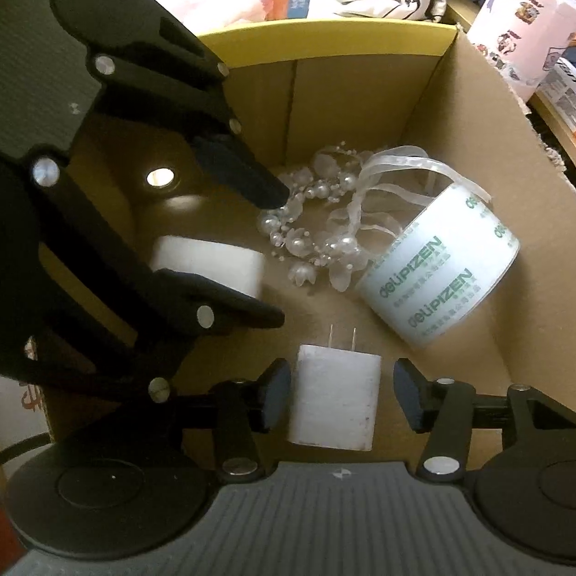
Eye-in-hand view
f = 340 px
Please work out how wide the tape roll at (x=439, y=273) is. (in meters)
Around 0.044 m, I'd say.

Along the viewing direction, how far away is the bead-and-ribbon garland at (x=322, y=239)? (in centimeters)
20.1 cm or so.

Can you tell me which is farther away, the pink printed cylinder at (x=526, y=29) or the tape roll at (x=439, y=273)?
It would be the pink printed cylinder.

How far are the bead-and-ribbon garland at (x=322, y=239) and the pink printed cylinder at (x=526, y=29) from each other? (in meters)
Estimated: 0.236 m.

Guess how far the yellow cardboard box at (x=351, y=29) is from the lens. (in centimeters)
About 13.7 cm.

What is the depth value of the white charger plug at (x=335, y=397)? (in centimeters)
I'd estimate 13.3 cm.

